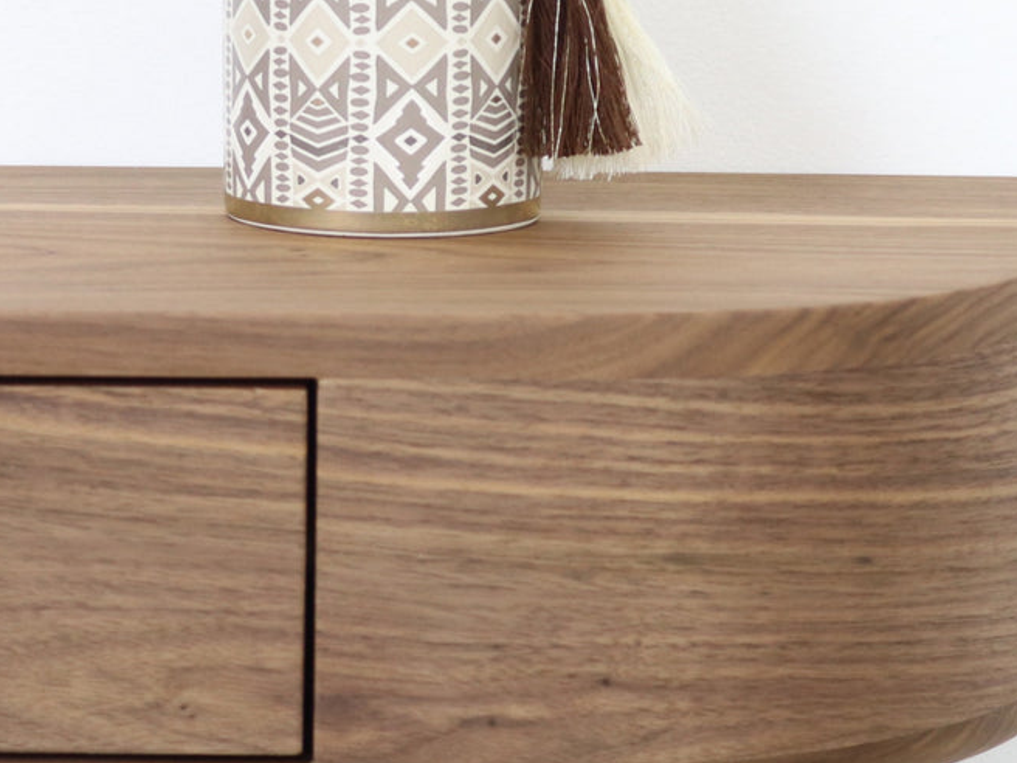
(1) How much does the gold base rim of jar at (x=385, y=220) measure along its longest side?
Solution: 3.7 in
